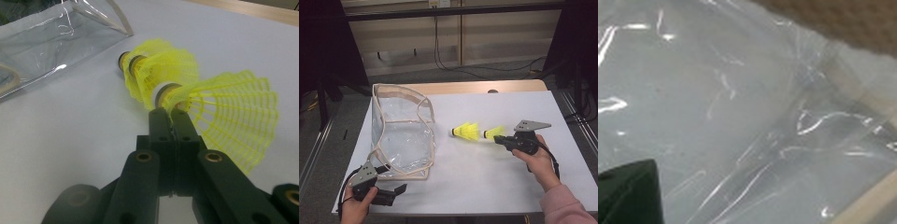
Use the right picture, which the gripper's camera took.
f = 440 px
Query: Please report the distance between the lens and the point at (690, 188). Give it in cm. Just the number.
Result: 17.2
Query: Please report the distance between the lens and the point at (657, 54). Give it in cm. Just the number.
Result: 23.7
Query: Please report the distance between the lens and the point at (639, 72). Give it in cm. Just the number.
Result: 22.6
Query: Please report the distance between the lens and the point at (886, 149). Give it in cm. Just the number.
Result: 17.9
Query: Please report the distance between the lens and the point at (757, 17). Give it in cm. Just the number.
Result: 26.3
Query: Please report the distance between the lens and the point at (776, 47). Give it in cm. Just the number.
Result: 24.0
